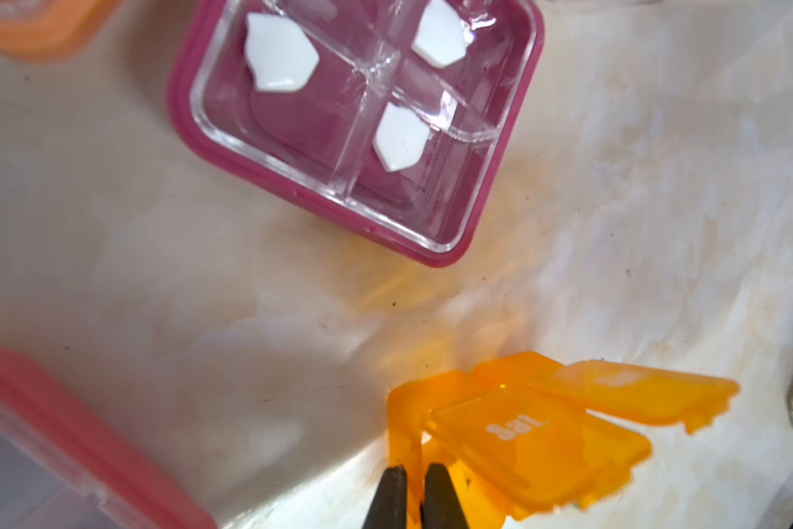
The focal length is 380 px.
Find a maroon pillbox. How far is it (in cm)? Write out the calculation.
Location: (357, 96)
Opposite edges: (199, 7), (511, 128)
Size in the image = √((511 - 199)² + (128 - 7)²) = 335 px
True size ≈ 7.2 cm
Distance = focal length × true size / size in the image = 380 × 7.2 / 335 = 8.2 cm
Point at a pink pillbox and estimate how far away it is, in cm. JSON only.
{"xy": [10, 491], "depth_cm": 7.1}
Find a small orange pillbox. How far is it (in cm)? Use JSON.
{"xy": [528, 449], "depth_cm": 8.3}
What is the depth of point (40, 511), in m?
0.073
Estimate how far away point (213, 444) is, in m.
0.091
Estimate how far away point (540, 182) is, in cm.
12.7
